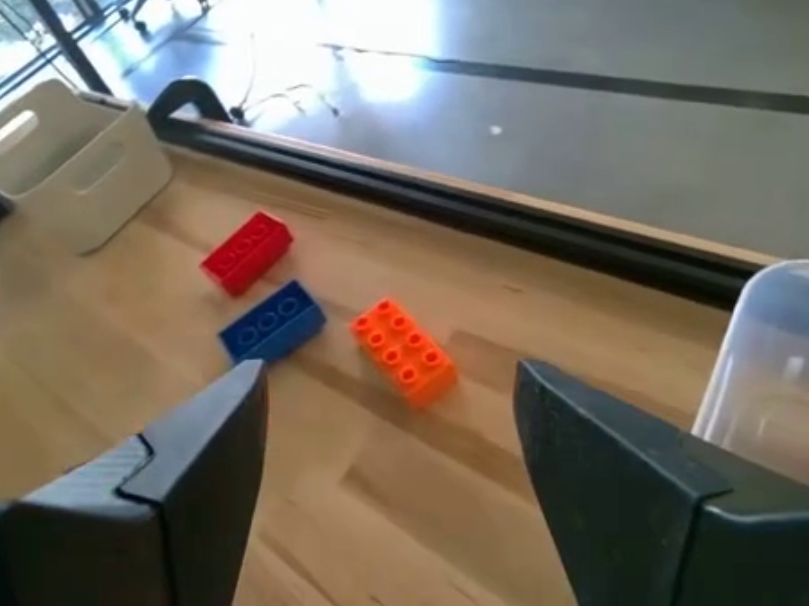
The red block at (252,249) is the target; the vertical direction the orange block at (408,356) needs to travel in the image is up.
from the camera's view, the blue block at (281,324) is, relative to the orange block at (408,356), on the left.
Horizontally in the image, the red block at (252,249) is, relative to the orange block at (408,356), to the left.
